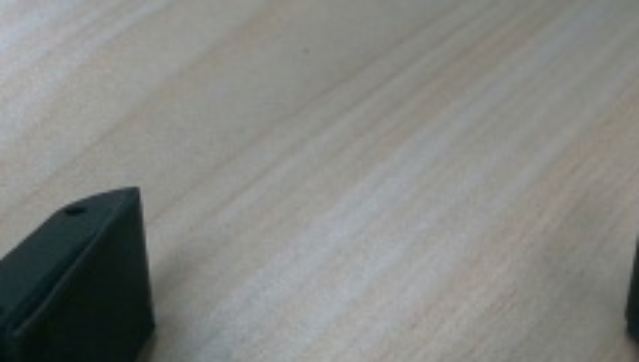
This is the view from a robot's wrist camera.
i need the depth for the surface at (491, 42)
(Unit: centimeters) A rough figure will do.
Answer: 13
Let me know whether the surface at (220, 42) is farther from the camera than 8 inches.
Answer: No.
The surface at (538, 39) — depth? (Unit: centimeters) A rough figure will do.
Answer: 13
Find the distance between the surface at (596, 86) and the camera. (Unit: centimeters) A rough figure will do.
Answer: 13
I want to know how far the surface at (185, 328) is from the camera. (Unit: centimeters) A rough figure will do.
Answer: 10
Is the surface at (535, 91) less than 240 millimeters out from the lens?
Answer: Yes.
